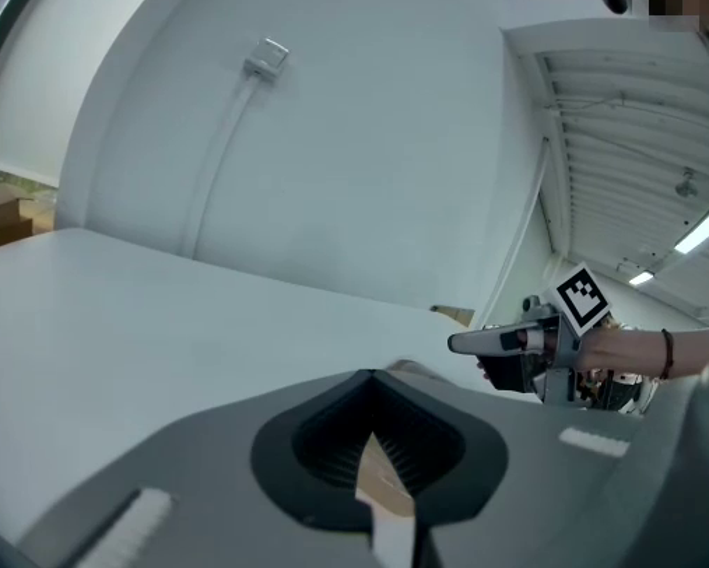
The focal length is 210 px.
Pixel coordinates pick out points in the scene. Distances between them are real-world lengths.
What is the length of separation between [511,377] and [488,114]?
120.6 centimetres

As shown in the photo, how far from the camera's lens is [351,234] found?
2.176 feet

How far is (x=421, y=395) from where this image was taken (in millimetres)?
80

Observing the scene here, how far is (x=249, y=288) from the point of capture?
1.355ft

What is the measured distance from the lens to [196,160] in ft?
1.211

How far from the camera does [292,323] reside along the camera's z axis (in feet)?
1.205

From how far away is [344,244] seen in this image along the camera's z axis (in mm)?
665

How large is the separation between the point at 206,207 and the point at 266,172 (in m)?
0.167

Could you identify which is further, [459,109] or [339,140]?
[459,109]

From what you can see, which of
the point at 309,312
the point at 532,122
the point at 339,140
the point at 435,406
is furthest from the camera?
the point at 532,122

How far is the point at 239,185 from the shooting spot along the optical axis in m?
0.446

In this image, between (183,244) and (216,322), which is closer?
(216,322)

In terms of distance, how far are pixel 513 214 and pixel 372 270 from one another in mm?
1361

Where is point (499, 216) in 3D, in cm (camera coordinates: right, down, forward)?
(96.6, -44.1, 117.4)

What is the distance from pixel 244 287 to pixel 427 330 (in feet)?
1.592

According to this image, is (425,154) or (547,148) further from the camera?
(547,148)

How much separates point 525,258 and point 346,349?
3.084 meters

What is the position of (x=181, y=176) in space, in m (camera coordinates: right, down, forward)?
(-0.394, -0.229, 0.367)

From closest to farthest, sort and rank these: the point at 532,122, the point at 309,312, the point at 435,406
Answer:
the point at 435,406, the point at 309,312, the point at 532,122

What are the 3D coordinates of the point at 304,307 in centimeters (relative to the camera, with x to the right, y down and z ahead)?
(-10.5, 4.9, 43.8)

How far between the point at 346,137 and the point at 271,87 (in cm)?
23.8

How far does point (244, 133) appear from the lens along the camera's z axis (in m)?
0.396

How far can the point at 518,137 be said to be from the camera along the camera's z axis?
97.2cm
